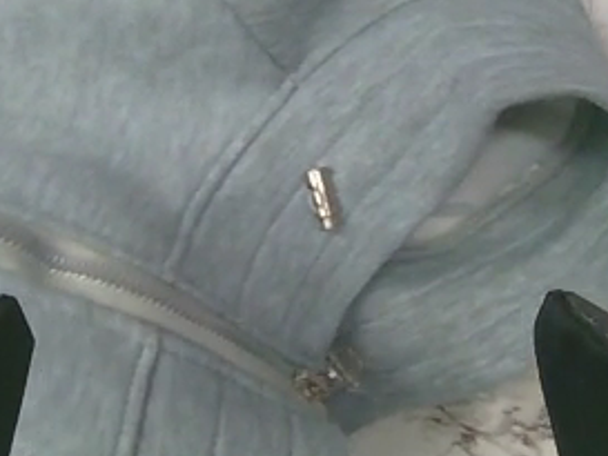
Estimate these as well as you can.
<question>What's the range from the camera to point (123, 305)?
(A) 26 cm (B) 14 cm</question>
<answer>A</answer>
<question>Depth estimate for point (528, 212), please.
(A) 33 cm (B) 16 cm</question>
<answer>A</answer>
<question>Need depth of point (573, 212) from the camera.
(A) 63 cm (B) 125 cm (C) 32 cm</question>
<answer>C</answer>
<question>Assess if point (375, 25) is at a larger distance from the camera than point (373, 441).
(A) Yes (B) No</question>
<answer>B</answer>
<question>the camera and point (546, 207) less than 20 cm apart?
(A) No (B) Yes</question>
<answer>A</answer>
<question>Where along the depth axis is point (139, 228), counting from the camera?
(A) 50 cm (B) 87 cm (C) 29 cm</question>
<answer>C</answer>
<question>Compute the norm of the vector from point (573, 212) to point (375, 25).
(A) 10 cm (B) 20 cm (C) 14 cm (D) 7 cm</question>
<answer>A</answer>
